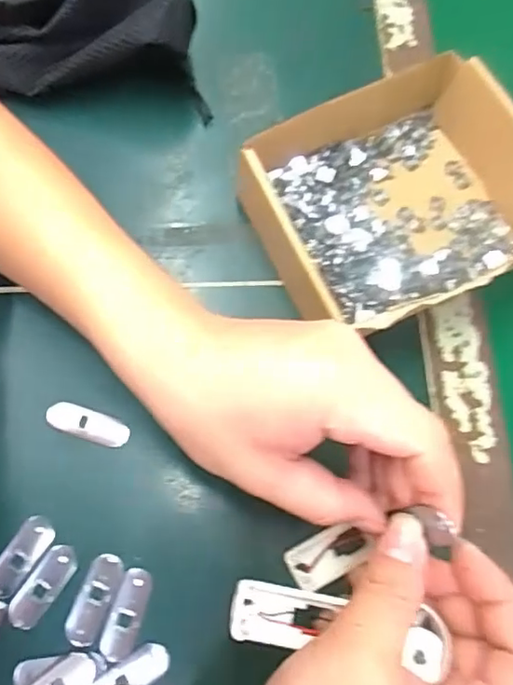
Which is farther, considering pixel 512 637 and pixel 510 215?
pixel 510 215

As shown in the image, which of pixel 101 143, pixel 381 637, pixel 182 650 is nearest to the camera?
pixel 381 637

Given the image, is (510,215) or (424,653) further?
(510,215)

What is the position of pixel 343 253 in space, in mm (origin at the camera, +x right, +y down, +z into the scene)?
(54, -58, 386)

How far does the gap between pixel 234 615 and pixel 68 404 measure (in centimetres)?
16.8

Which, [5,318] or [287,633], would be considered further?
[5,318]

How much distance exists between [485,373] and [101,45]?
1.098 ft

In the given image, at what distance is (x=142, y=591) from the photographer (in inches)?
12.65

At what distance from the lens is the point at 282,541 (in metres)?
0.335

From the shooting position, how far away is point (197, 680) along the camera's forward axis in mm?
306

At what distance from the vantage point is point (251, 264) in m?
0.388

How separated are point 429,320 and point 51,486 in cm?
26.6

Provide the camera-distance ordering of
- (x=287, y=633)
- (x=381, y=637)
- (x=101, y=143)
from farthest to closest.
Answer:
1. (x=101, y=143)
2. (x=287, y=633)
3. (x=381, y=637)

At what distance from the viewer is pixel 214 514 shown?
0.341 m

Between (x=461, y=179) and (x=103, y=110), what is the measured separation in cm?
26.2

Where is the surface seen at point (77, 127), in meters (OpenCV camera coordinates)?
(-0.134, -0.159, 0.407)

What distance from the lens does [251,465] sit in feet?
0.797

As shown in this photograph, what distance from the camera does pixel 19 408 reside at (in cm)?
33.9

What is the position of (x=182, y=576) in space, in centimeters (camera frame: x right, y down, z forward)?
(-4.5, 13.8, 32.6)

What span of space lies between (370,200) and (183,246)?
13.4cm

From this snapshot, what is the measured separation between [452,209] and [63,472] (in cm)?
31.7

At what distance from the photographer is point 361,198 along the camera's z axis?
408 millimetres

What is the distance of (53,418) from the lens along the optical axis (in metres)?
0.343
